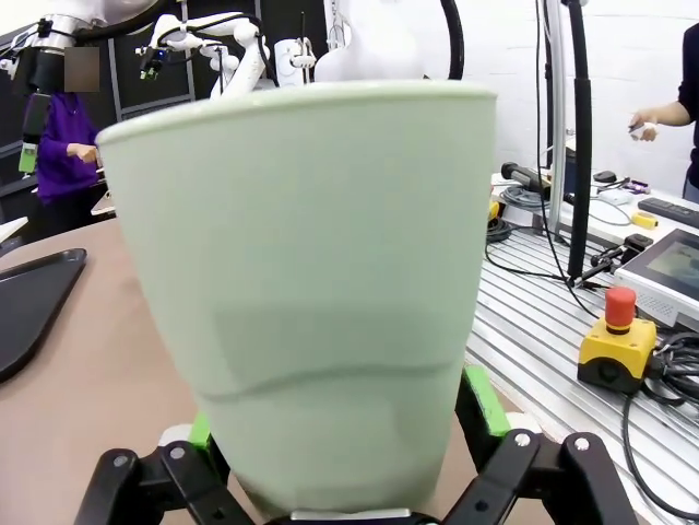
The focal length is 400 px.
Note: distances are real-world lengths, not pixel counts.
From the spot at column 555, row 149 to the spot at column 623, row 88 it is 174 cm.
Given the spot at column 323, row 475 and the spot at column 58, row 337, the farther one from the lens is the spot at column 58, row 337.
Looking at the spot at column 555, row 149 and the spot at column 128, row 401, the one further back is the spot at column 555, row 149.
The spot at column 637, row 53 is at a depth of 155 cm.
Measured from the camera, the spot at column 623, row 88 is 172 cm away.
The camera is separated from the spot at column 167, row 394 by 23 cm.
